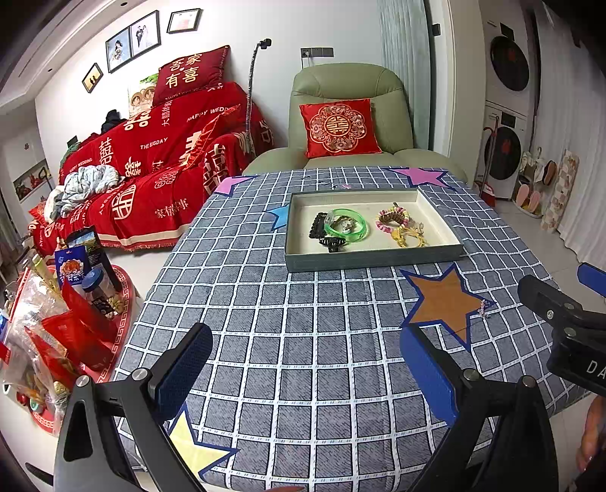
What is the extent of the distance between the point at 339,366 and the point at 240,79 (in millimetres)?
1993

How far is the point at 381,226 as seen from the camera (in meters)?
0.406

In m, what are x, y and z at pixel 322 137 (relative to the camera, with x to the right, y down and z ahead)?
(0.086, -0.646, 1.122)

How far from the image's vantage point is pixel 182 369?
0.249ft

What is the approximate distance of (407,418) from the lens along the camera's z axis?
17.8 centimetres

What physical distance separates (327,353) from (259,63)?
2012 millimetres

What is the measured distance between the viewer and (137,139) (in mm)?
1388

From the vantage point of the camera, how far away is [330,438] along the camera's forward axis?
0.573 feet

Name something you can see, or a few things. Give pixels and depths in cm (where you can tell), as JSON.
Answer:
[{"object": "sofa", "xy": [151, 170]}, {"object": "red embroidered cushion", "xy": [339, 126], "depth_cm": 110.0}]

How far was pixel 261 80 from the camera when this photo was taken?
142.8 cm

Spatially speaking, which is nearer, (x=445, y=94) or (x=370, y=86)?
(x=445, y=94)

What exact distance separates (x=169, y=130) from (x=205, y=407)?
1900 mm

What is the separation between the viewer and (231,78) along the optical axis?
1360 mm

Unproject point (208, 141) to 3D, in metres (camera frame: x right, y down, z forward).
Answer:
(-0.514, -0.619, 1.046)

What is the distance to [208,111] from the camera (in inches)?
52.94

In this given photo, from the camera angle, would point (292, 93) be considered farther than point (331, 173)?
Yes

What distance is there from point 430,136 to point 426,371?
163.6cm

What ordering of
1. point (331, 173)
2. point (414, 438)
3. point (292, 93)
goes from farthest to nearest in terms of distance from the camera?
point (292, 93), point (331, 173), point (414, 438)
